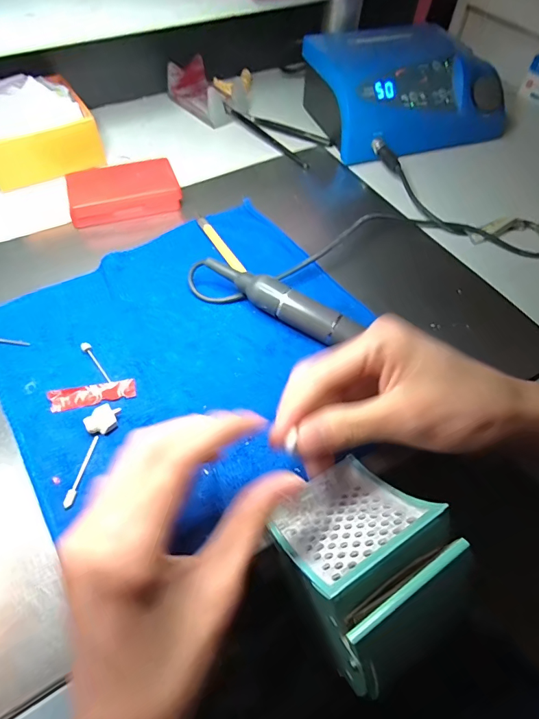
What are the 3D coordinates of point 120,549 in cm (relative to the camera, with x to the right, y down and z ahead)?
(-5.7, 7.2, 15.3)

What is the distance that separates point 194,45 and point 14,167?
292 millimetres

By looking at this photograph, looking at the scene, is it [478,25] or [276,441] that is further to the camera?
[478,25]

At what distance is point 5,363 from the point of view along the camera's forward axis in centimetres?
30.9

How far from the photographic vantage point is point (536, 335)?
0.36 meters

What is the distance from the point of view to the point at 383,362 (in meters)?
0.22

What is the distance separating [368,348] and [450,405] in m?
0.05

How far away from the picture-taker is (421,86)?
0.47 meters

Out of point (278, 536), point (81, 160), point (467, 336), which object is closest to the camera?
point (278, 536)

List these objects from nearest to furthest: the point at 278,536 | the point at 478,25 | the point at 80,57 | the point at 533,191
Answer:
the point at 278,536 → the point at 80,57 → the point at 533,191 → the point at 478,25

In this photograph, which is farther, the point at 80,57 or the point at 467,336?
the point at 80,57

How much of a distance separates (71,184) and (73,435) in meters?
0.27

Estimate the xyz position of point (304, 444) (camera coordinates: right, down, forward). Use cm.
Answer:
(1.9, 4.5, 21.2)

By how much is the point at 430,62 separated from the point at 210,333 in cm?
42.3

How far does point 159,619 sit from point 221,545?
0.04 meters

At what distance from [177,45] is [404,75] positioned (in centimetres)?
29.1

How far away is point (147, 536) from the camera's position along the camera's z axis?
158 millimetres

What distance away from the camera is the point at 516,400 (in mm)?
216

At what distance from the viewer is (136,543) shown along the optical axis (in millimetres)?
156

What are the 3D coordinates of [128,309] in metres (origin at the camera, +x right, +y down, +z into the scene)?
(-0.119, -0.042, 0.341)

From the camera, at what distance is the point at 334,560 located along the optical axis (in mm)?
211

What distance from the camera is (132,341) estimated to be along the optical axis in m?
0.32

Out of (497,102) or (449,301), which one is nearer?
(449,301)
